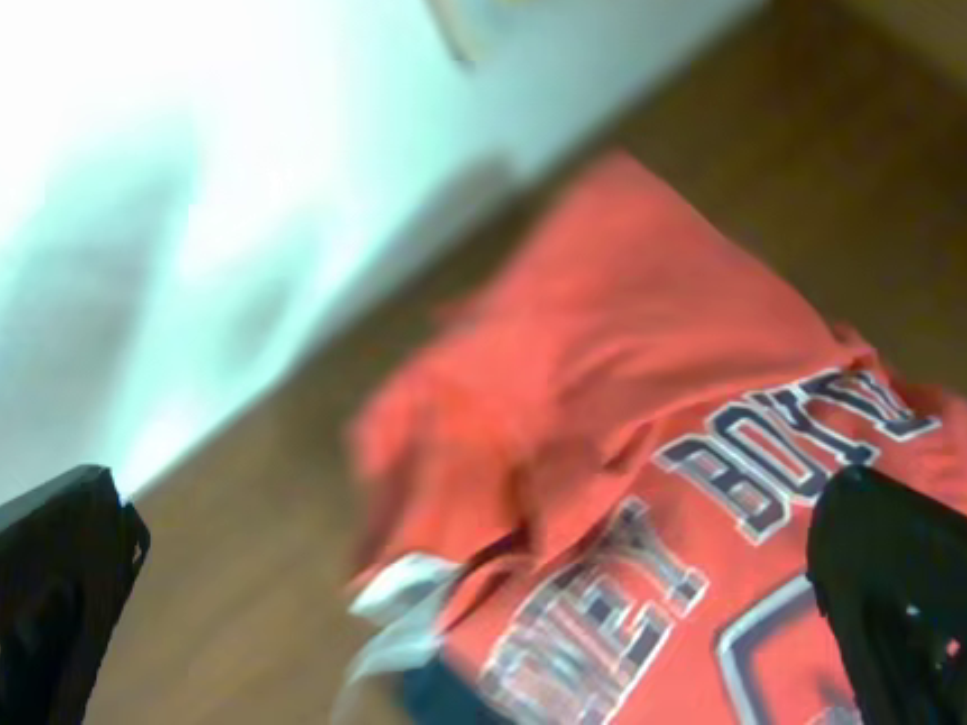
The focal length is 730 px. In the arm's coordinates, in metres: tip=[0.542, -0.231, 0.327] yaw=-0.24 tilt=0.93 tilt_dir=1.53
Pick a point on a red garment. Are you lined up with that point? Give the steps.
Red garment: at (606, 441)
Where the gripper would land if lowered straight down: (602, 649)
Error right in the image ≈ 0.007 m
Error up in the image ≈ 0.069 m
Image right, in the arm's axes = (cos(yaw), sin(yaw)) = (cos(-0.24), sin(-0.24)) = (0.971, -0.238)
Image up, in the arm's axes = (-sin(yaw), cos(yaw)) = (0.238, 0.971)
Move = error right * image right + error up * image up = 0.007 * (0.971, -0.238) + 0.069 * (0.238, 0.971) = (0.023, 0.065) m
Target = tip + move = (0.542, -0.231) + (0.023, 0.065) = (0.565, -0.166) m
Length of the move = sqrt(0.023^2 + 0.065^2) = 0.069 m
Lined up (within 0.02 m)? 0.069 >= 0.02, so no
